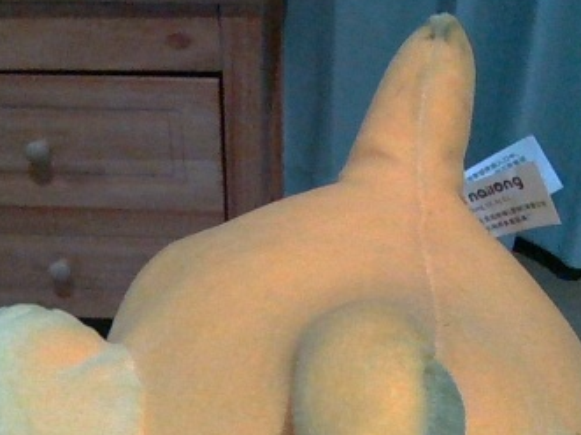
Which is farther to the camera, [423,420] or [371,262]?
[371,262]

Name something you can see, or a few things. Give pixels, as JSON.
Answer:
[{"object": "yellow-orange plush toy", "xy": [262, 346]}]

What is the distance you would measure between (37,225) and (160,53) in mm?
257

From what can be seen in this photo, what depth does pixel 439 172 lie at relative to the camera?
182 mm

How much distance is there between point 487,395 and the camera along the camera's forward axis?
125mm

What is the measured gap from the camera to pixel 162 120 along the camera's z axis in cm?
73.2

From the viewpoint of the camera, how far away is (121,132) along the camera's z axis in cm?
73.9

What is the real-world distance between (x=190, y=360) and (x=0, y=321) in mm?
46

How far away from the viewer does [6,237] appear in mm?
811

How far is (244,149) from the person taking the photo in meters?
0.745

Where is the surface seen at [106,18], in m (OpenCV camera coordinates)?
(-0.176, -0.190, 0.682)

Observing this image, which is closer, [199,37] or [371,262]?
[371,262]

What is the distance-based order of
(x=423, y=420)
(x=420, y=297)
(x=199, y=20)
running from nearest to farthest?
(x=423, y=420)
(x=420, y=297)
(x=199, y=20)

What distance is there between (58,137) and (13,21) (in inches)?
4.80

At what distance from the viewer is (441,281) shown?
0.494 ft

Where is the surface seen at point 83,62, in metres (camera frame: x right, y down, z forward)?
(-0.205, -0.153, 0.702)

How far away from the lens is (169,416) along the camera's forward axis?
0.128 metres
